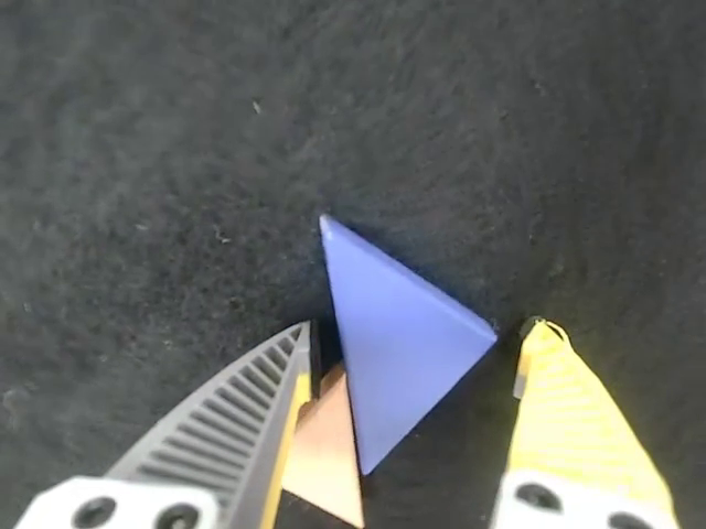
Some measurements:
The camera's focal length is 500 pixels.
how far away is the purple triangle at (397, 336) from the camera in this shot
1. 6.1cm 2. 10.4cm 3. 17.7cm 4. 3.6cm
2
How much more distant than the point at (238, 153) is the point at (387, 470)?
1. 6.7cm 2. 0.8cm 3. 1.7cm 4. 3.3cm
4
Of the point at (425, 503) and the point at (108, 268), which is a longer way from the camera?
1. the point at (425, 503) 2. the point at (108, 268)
1
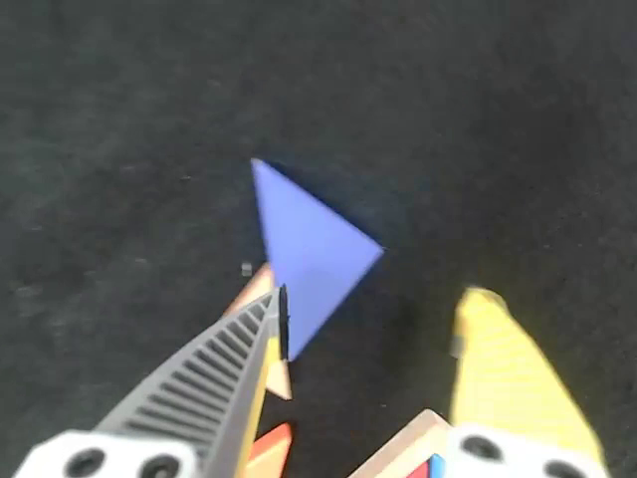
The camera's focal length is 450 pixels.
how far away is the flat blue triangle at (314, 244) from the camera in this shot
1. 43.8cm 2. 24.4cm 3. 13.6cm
3
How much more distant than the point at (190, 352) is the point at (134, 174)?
2.9cm.
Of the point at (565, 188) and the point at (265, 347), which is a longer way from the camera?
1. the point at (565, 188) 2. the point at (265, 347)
1
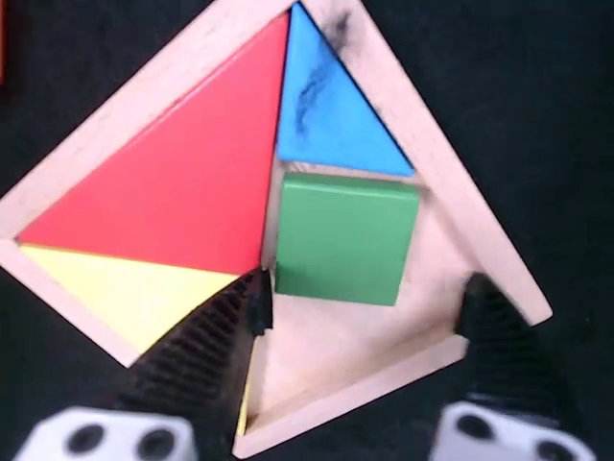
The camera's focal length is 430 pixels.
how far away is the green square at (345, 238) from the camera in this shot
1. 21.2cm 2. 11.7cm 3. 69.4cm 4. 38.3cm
2
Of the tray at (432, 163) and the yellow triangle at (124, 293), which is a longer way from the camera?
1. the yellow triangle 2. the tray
1
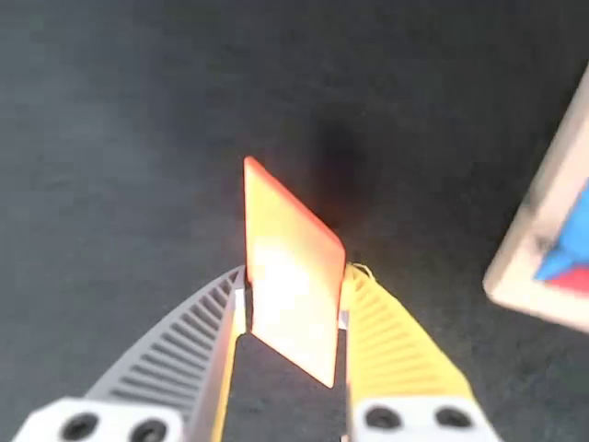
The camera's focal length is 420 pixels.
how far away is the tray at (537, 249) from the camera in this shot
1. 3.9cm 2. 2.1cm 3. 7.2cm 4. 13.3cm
4
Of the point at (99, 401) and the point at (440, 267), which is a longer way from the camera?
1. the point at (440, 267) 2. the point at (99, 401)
1
